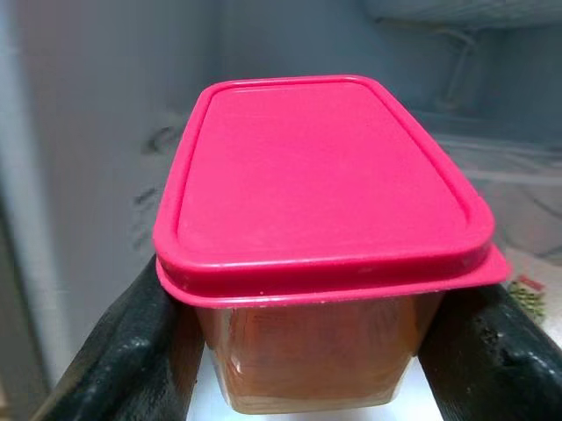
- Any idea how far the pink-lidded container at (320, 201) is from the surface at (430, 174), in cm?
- Around 2.4 cm.
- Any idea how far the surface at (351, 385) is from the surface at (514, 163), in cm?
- Around 26.0 cm.
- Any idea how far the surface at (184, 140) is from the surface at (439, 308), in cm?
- Around 6.7 cm.
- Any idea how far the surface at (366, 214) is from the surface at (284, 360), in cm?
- Around 3.8 cm.
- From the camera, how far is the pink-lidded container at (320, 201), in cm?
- Around 6.9 cm.
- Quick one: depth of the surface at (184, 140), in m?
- Around 0.086 m.
